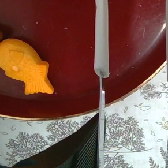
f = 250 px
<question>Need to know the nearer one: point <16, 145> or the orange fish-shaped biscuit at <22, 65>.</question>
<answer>Of point <16, 145> and the orange fish-shaped biscuit at <22, 65>, the lower depth value goes to the orange fish-shaped biscuit at <22, 65>.</answer>
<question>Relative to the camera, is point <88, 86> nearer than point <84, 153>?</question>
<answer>no</answer>
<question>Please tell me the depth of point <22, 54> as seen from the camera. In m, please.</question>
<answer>The range from the camera to point <22, 54> is 0.237 metres.</answer>
